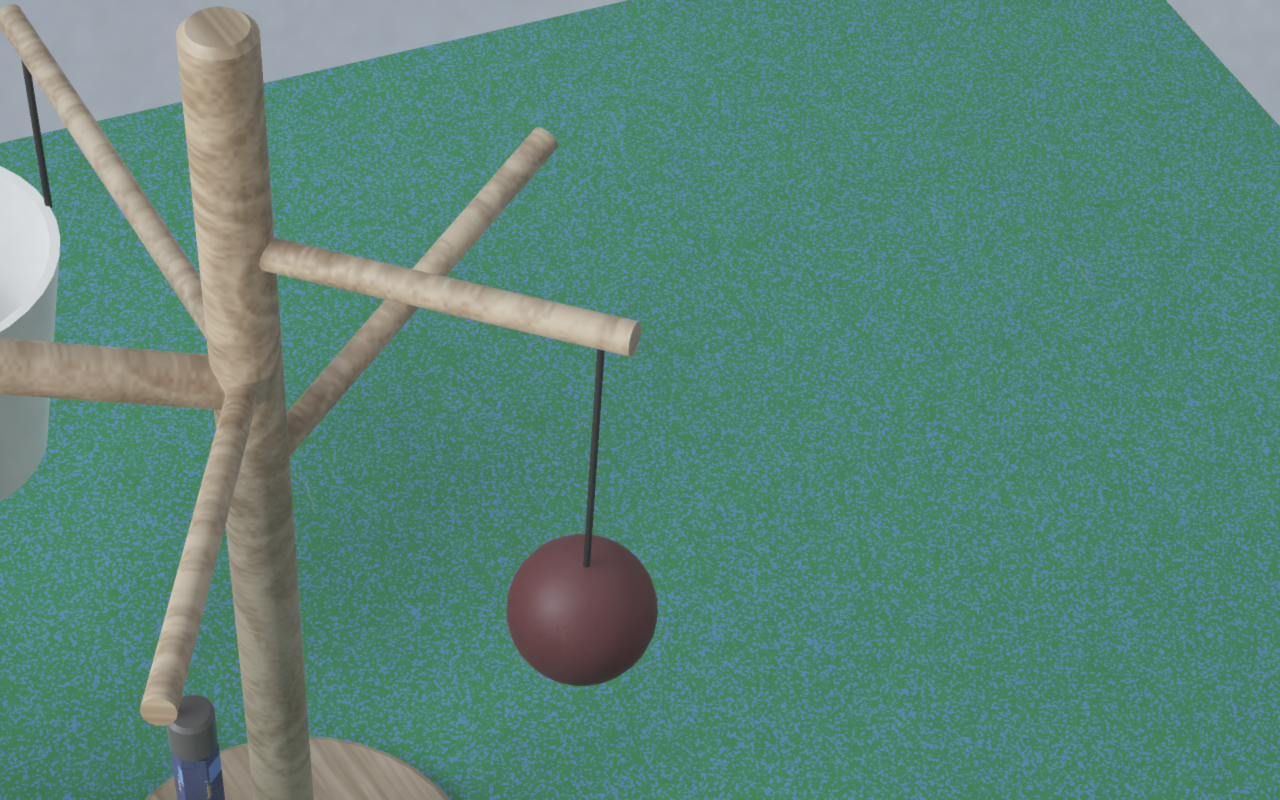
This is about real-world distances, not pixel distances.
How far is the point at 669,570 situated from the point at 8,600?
24.3 centimetres

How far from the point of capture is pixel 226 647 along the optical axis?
34.98 inches

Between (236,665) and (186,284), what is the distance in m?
0.281

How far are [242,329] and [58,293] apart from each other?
43.0 centimetres

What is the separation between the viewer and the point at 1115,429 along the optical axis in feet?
3.240

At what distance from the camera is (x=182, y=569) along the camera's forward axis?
1.826 ft

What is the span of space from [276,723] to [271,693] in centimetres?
1.5

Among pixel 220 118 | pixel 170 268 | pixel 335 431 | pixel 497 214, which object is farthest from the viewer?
pixel 335 431

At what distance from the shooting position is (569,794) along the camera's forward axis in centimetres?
85.4

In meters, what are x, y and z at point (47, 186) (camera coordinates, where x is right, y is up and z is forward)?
(-0.174, 0.063, 0.721)

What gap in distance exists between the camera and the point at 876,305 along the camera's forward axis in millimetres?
1028

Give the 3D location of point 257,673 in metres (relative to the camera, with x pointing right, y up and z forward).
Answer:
(-0.109, -0.078, 0.703)

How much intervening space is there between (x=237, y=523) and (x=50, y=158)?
45.2 centimetres

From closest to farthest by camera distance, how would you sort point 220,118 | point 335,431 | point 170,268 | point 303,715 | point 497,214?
point 220,118 → point 170,268 → point 497,214 → point 303,715 → point 335,431

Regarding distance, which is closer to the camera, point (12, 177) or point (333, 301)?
point (12, 177)

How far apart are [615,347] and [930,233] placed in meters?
0.517

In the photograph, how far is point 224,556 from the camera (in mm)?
917

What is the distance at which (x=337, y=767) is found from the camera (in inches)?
33.05

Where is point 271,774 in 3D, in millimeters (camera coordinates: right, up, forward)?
(-111, -113, 739)

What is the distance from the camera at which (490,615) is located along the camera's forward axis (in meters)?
0.905

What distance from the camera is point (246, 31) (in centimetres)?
54.2

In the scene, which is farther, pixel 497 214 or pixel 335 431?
pixel 335 431
